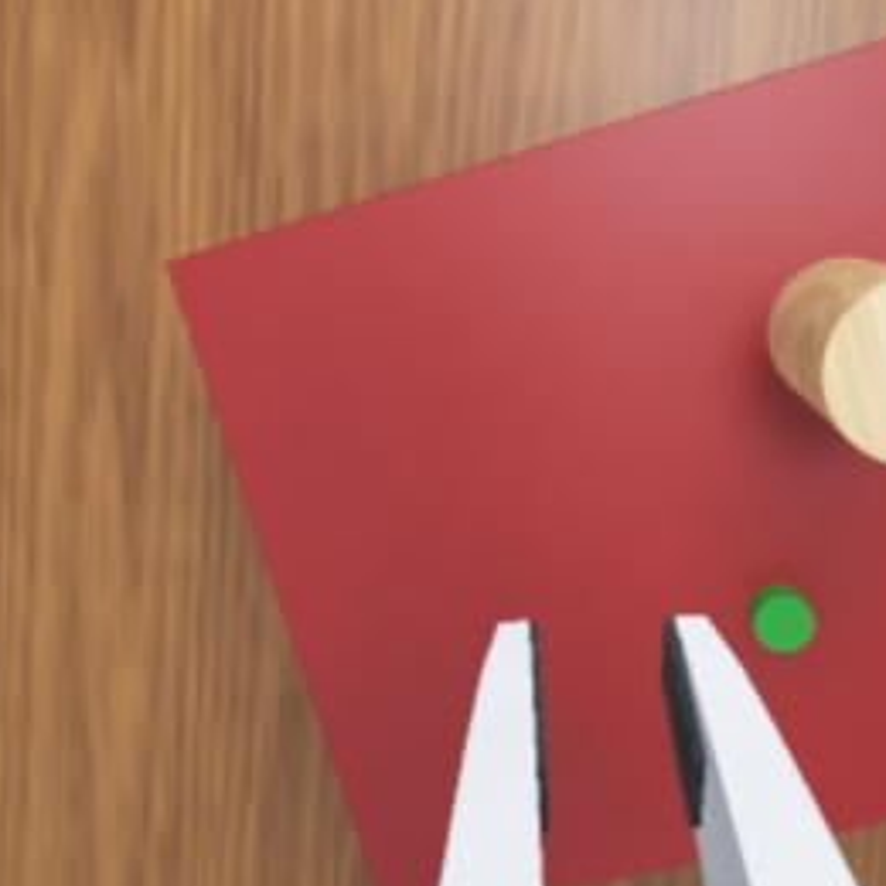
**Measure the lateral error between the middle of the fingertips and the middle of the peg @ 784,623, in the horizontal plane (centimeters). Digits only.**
6.4

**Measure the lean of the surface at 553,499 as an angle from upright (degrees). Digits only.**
90

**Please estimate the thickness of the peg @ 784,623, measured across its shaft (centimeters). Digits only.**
1.4

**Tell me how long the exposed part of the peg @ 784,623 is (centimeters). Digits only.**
0.8

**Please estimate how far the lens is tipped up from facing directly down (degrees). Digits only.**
15

